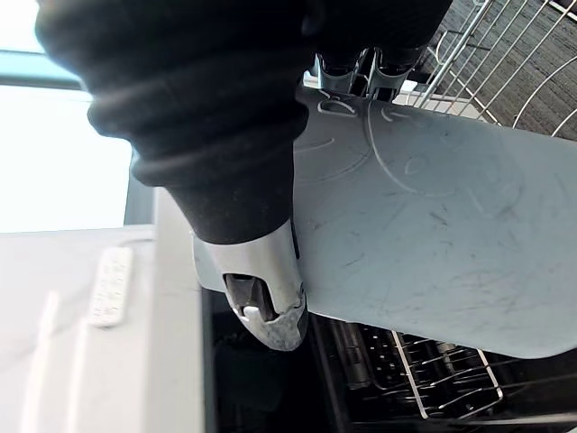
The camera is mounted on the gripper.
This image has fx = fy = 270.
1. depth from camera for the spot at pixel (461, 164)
8.9 cm.
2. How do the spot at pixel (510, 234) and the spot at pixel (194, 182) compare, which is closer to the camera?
The spot at pixel (194, 182).
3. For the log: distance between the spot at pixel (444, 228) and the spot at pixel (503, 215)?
2.1 cm.
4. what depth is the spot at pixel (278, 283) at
7.2 cm.
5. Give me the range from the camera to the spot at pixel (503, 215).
8.9 cm.
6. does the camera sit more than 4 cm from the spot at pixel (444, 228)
Yes.
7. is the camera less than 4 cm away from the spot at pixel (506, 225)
No.
